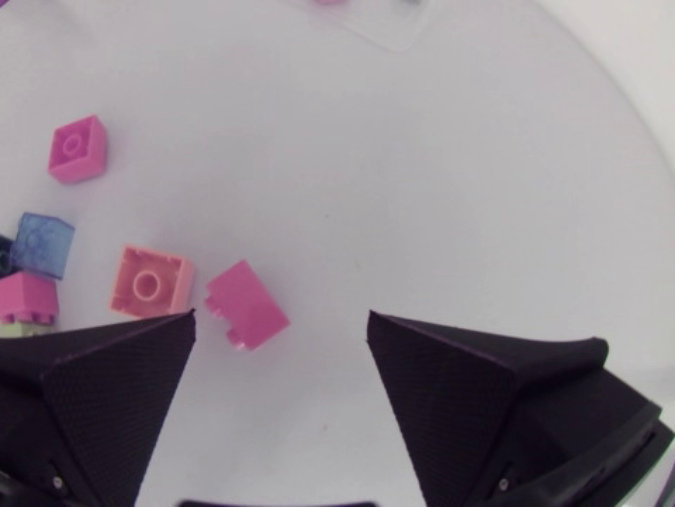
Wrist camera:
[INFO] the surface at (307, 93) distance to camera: 0.181 m
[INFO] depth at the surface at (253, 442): 0.131 m
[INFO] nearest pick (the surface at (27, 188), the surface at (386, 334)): the surface at (386, 334)
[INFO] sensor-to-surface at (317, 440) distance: 0.136 m
